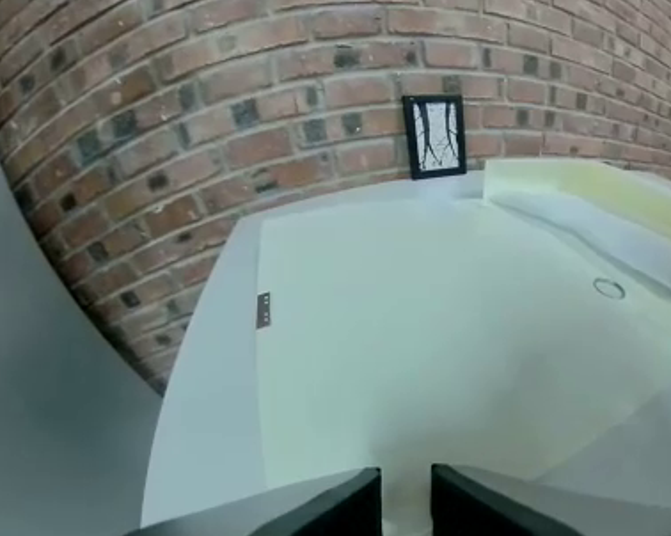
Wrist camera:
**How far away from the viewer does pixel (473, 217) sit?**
I'd estimate 278 millimeters.

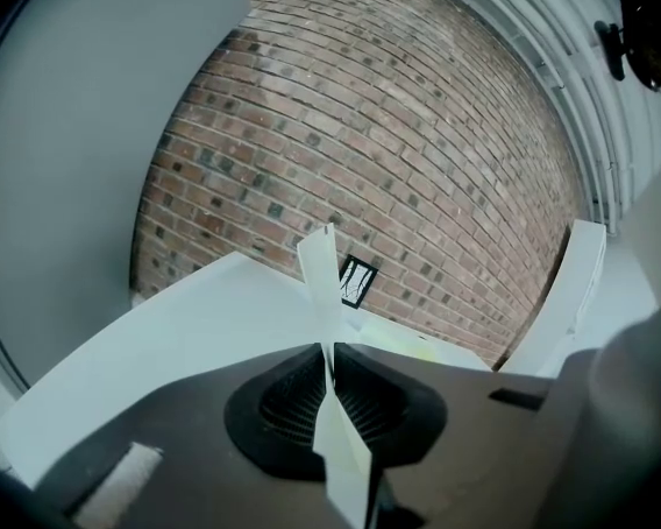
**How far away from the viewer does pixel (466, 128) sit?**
I'd estimate 462 millimeters.

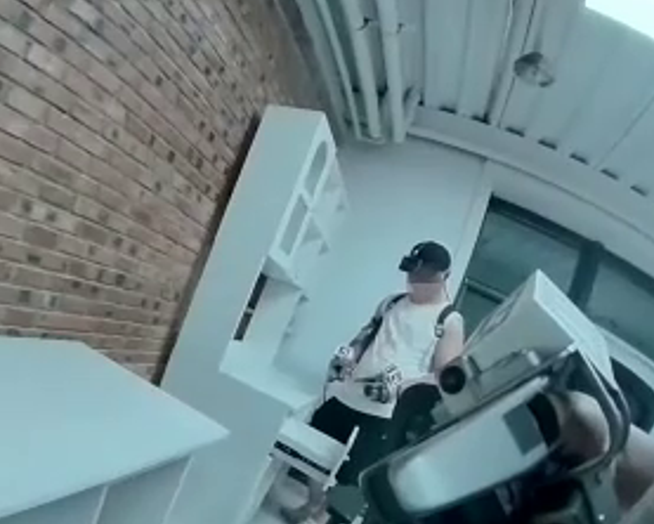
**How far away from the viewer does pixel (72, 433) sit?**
I'd estimate 413 millimeters.

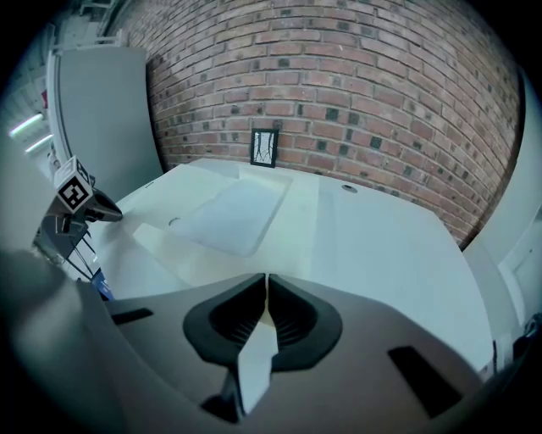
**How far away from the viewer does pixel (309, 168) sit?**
I'd estimate 501 millimeters.

